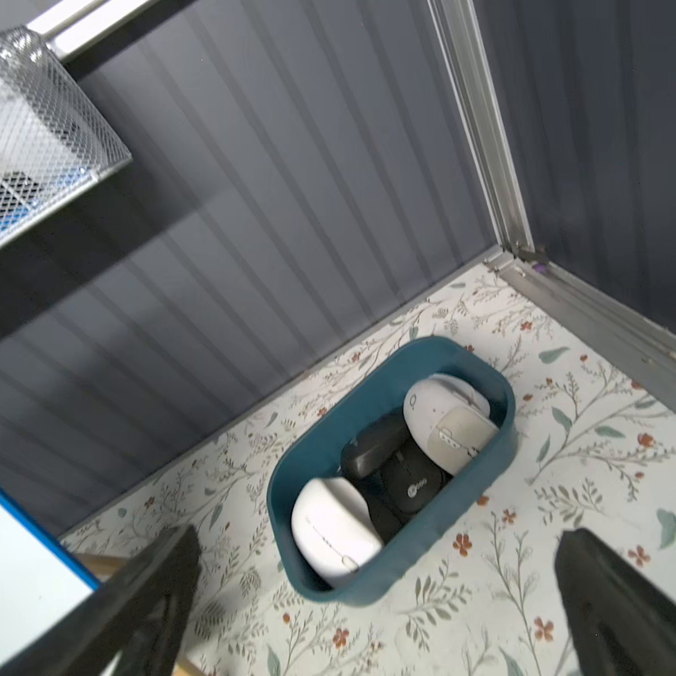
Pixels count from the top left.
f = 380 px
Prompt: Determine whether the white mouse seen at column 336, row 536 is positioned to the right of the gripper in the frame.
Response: no

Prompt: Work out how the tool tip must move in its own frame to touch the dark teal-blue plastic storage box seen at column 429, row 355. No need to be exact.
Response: 0.05m to the right, 0.13m down and 0.32m forward

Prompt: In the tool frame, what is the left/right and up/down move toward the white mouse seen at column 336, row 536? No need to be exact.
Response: 0.04m to the left and 0.21m down

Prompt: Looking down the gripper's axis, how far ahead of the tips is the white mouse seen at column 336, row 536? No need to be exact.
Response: 0.16m

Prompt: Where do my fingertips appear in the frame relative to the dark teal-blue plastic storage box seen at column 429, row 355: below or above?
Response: below

